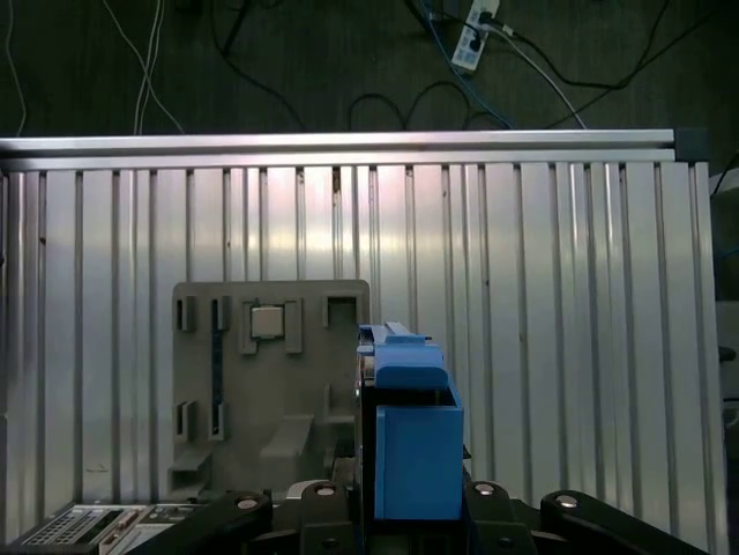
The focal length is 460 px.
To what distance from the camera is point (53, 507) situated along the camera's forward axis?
18.83 inches

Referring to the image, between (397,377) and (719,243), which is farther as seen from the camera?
(719,243)

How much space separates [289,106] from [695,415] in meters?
1.248

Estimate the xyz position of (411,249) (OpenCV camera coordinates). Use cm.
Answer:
(4.9, -3.7, 50.4)

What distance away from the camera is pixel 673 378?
49.9cm

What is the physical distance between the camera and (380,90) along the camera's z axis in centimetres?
137.3

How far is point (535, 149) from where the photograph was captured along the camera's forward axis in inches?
20.08

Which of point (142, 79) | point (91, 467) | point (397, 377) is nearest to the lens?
point (397, 377)

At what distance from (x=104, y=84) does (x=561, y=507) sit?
1644mm

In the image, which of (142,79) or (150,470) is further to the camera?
(142,79)

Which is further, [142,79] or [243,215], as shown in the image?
[142,79]

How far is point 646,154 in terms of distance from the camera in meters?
0.508

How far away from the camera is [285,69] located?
137.0cm

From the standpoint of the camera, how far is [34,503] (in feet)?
1.571

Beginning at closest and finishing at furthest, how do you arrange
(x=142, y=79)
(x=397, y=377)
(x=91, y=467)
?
(x=397, y=377) → (x=91, y=467) → (x=142, y=79)

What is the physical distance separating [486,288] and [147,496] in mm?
425

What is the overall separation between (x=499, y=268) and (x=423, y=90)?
3.412 feet

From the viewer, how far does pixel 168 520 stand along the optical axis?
0.432 metres

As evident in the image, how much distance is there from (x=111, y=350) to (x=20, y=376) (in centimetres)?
10.1

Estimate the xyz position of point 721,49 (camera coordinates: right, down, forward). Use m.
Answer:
(1.095, -0.722, 1.403)

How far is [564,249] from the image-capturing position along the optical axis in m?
0.503

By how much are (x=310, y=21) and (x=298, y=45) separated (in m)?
0.084

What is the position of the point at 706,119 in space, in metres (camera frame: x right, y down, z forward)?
(1.041, -0.500, 1.390)
